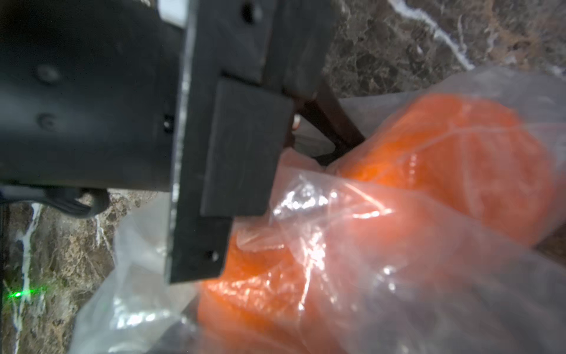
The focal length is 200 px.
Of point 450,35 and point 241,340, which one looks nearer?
point 241,340

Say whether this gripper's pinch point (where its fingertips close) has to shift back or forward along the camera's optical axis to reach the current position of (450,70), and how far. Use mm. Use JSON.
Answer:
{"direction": "forward", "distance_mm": 31}

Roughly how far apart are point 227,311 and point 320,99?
0.082m

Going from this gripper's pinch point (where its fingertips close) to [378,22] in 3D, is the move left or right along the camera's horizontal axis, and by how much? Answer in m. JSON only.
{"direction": "right", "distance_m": 0.070}

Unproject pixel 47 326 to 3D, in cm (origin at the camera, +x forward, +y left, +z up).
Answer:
(16.1, 19.0, -11.0)

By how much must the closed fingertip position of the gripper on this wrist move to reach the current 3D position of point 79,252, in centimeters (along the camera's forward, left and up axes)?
(7.1, 16.9, -0.5)

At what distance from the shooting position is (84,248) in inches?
6.51

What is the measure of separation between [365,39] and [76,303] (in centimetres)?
29.2

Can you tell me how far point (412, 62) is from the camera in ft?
0.434

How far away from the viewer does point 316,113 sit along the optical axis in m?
0.082

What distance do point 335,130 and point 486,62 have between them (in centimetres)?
11.8

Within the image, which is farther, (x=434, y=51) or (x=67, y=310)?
(x=67, y=310)

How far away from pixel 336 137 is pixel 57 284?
0.808 feet

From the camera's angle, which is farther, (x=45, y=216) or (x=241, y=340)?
(x=45, y=216)

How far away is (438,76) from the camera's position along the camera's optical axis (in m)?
0.127

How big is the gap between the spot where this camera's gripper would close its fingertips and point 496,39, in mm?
192

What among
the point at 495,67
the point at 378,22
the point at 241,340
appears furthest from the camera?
the point at 378,22

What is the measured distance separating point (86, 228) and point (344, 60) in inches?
9.59

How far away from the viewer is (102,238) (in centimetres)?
16.3

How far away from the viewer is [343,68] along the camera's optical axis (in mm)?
142

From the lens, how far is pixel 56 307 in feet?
0.531

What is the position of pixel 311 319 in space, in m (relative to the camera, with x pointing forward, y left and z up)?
(0.071, -0.011, -0.046)

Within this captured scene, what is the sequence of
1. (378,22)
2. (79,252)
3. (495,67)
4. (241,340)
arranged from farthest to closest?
(79,252) > (378,22) > (495,67) > (241,340)

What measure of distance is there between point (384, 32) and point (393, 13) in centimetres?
1.6

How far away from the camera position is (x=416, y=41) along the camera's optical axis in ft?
0.441

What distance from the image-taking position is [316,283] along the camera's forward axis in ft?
0.242

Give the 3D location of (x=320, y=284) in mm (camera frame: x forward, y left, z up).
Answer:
(74, -15, -36)
